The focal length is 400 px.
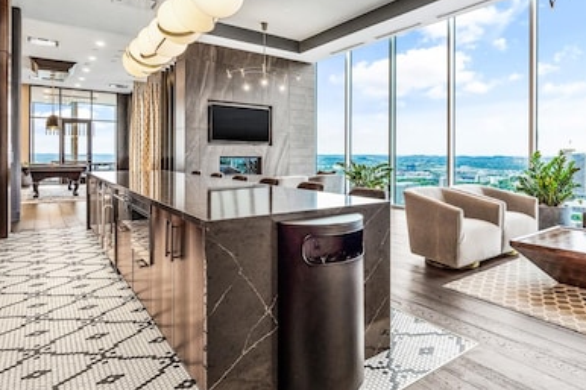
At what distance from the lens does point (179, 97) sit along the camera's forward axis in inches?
310

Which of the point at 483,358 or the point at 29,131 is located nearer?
the point at 483,358

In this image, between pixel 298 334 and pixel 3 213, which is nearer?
pixel 298 334

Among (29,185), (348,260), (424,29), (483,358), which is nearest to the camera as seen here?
(348,260)

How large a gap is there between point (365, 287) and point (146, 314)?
1.66 metres

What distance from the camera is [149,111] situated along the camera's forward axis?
32.5 ft

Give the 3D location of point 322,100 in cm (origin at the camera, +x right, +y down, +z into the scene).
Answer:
(77, -229, 944)

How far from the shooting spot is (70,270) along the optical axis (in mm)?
4193

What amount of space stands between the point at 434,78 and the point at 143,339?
609 centimetres

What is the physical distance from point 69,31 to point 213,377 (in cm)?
773

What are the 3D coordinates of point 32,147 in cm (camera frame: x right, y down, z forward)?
(-854, -169, 1452)

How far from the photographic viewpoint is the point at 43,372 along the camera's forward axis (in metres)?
2.36

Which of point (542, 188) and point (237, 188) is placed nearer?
point (237, 188)

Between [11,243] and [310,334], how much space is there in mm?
4955

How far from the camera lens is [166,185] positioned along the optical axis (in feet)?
10.4

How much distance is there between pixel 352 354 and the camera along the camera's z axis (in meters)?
1.88

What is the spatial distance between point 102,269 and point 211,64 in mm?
4926

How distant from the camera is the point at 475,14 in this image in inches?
234

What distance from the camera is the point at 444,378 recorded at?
2.05m

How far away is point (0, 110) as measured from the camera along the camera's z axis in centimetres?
524

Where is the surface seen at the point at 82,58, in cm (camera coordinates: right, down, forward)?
(-477, -322, 969)

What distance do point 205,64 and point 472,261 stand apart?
6197 millimetres

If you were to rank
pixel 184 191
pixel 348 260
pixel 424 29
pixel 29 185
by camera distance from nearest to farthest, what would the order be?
1. pixel 348 260
2. pixel 184 191
3. pixel 424 29
4. pixel 29 185
